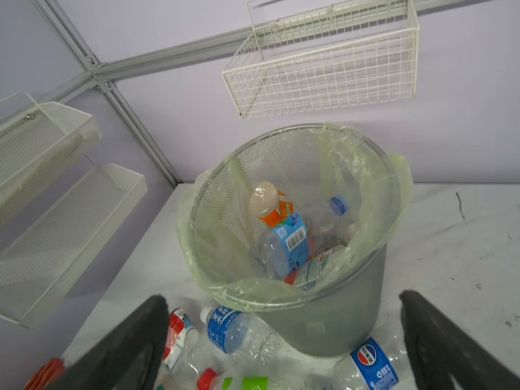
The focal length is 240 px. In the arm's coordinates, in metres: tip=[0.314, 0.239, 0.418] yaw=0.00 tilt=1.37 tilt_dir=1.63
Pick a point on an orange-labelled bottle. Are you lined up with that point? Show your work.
Orange-labelled bottle: at (272, 205)
Spot straight below the gripper: below the picture
Error right in the picture: about -0.066 m
Error up in the picture: about 0.228 m
Picture right, in the arm's axes = (cos(yaw), sin(yaw)) = (cos(0.00), sin(0.00)) = (1.000, 0.000)
Picture up, in the arm's axes = (-sin(yaw), cos(yaw)) = (0.000, 1.000)
Move = error right * picture right + error up * picture up = -0.066 * (1.000, 0.000) + 0.228 * (0.000, 1.000) = (-0.066, 0.228) m
Goal = tip + move = (0.314, 0.239) + (-0.066, 0.228) = (0.248, 0.467) m
Length of the move = sqrt((-0.066)^2 + 0.228^2) = 0.237 m
Lined up (within 0.02 m)? 0.237 >= 0.02, so no
